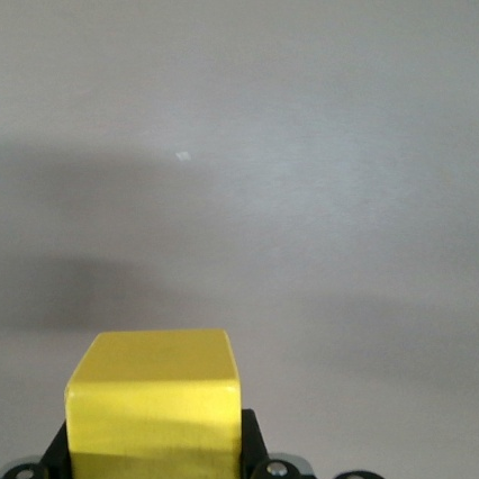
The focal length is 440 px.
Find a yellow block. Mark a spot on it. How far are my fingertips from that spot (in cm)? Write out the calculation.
Where the fingertips would meet: pixel (161, 430), depth ≈ 16.4 cm
Yellow block: pixel (154, 396), depth ≈ 12.1 cm
Forward = object depth - fingertip depth = 12.1 - 16.4 = -4.3 cm
Right of the fingertips ≈ 0.1 cm
Down from the fingertips ≈ -2.5 cm
Distance = sqrt(forward^2 + right^2 + down^2) = sqrt((-4.3)^2 + 0.1^2 + (-2.5)^2) = 5.0 cm
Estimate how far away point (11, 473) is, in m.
0.114
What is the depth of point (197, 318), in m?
0.321
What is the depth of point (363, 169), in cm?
29.9
